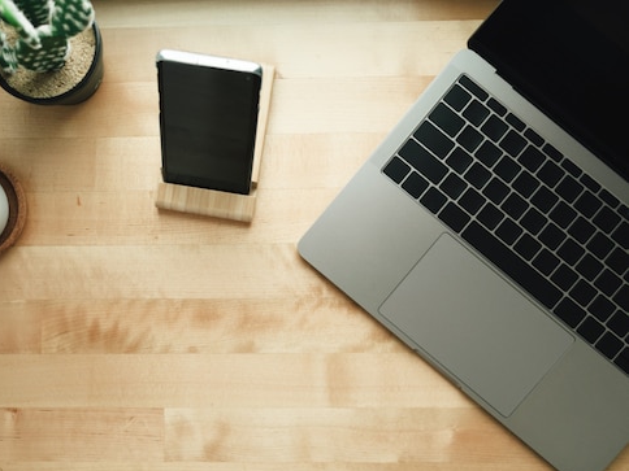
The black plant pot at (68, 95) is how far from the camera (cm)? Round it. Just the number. 86
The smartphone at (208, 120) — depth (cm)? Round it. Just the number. 82
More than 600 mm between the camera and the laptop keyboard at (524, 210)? yes
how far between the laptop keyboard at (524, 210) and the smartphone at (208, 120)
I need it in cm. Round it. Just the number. 26
